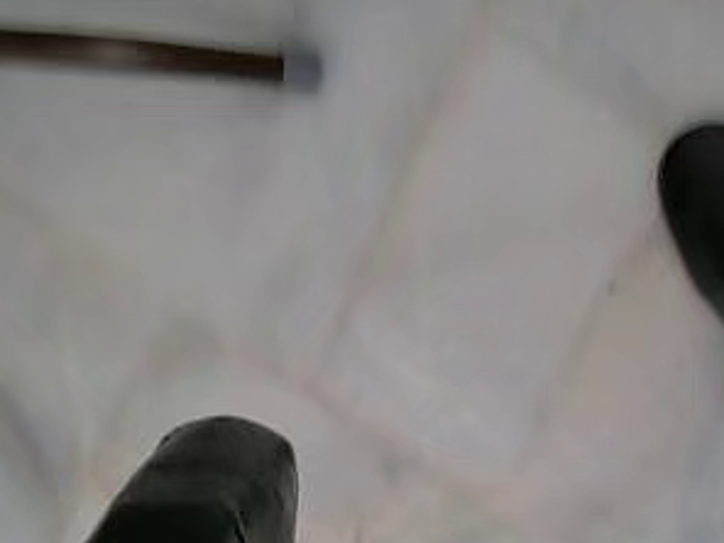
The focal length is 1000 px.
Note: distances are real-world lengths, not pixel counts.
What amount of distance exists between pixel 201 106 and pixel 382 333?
185mm

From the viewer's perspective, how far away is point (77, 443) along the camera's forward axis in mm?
709

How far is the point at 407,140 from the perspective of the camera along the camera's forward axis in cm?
63.4

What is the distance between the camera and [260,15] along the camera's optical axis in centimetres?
65.0

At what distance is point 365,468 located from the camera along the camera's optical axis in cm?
65.6

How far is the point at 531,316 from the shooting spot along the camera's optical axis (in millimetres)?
623

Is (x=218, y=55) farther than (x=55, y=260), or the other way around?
(x=55, y=260)

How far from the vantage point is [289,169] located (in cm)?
65.3

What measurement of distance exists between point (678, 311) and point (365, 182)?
21.2 cm

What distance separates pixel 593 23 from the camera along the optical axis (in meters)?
0.60

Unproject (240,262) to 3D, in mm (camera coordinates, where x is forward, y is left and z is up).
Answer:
(666, 78, 5)

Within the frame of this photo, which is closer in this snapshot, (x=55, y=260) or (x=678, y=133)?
(x=678, y=133)

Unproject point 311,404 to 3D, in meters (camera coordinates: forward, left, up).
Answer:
(0.662, 0.033, -0.089)

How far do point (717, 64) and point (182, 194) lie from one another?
344 millimetres

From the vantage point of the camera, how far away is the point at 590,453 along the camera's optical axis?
620 mm

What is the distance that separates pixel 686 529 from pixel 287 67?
0.38m

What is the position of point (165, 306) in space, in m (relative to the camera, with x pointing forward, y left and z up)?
(0.681, 0.130, -0.025)

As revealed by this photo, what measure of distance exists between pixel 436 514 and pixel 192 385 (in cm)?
18.6

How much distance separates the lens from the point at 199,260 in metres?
0.67

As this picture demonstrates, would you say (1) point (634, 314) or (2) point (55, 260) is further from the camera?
(2) point (55, 260)

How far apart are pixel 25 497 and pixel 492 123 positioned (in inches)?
16.75
